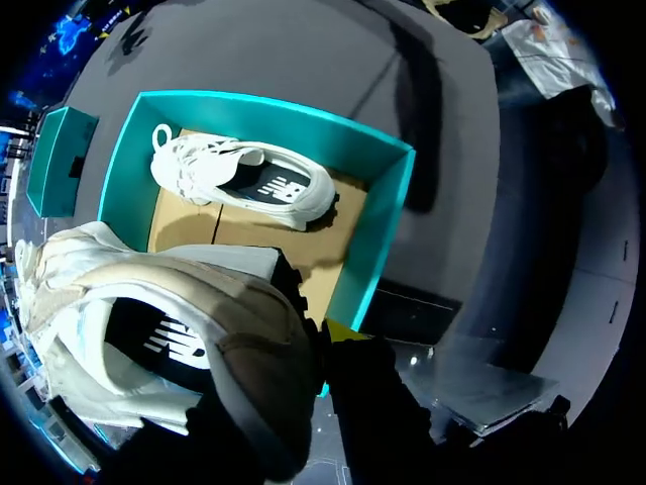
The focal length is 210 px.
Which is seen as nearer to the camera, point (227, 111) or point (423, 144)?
point (227, 111)

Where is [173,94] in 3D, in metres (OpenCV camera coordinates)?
(-0.176, -0.182, 0.172)

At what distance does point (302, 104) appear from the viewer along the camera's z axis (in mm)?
311

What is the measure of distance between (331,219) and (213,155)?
0.193 m

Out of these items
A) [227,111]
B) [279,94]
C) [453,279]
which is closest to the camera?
[227,111]

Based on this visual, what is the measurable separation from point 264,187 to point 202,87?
0.945ft

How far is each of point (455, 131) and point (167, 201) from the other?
0.569 m

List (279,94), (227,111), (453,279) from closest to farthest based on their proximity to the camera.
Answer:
(227,111) < (279,94) < (453,279)

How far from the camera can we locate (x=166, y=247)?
1.051ft

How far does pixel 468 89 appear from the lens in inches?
12.08

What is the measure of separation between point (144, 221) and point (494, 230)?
69.7 cm

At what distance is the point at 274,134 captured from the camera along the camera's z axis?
25.2cm

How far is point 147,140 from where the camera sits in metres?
0.232

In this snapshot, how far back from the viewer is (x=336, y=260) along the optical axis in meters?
0.331

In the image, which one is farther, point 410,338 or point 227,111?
point 410,338

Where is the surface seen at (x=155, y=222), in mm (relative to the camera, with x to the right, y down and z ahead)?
(-298, -35, 317)

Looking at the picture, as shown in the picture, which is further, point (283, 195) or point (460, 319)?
point (460, 319)

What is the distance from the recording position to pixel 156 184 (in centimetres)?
29.9

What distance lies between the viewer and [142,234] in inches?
11.76

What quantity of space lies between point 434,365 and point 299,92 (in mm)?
613

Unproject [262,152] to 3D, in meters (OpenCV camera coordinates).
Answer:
(-0.061, -0.103, 0.225)

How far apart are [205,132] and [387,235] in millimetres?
337

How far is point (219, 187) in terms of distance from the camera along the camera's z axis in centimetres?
25.6
